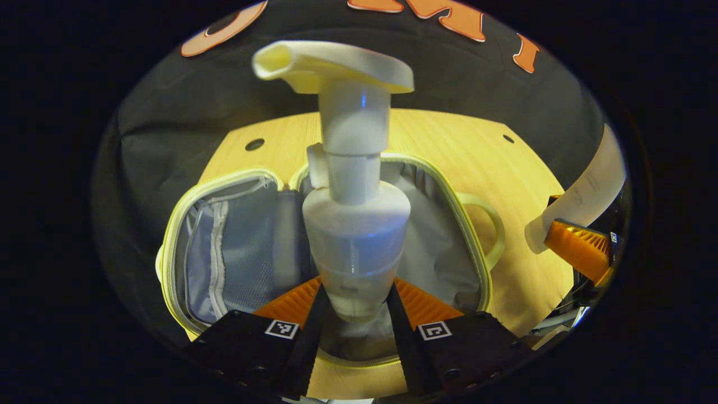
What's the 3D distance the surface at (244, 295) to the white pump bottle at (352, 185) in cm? 22.8
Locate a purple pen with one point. purple pen not visible
